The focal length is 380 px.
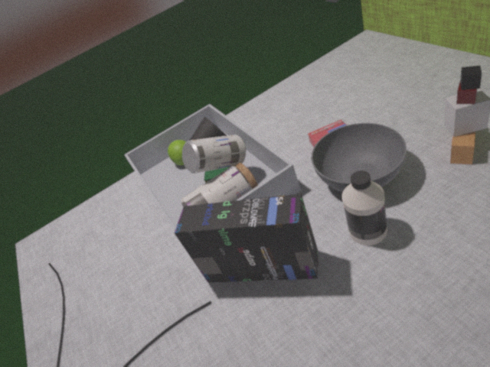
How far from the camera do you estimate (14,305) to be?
6.050 feet

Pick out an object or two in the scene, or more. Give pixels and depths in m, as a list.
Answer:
- bottle [365, 209]: 0.587 m

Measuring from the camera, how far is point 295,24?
3267mm

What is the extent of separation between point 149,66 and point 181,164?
2931 millimetres

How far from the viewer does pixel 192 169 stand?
0.751 metres

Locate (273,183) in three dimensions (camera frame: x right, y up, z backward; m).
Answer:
(0.056, -0.001, -0.738)

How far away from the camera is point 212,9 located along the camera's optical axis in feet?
14.008

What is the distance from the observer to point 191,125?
3.327 feet

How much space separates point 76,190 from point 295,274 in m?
2.128

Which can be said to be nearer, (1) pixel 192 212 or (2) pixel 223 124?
(1) pixel 192 212

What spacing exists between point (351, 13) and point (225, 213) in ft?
9.859

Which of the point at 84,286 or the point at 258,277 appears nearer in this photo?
the point at 258,277

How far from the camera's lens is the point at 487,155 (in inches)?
27.86

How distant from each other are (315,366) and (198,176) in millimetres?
525

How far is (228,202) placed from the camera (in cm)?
60.9

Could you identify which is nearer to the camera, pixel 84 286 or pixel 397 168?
pixel 397 168

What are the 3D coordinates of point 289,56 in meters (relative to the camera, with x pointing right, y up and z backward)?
(0.334, 0.966, -2.865)

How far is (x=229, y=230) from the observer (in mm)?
571
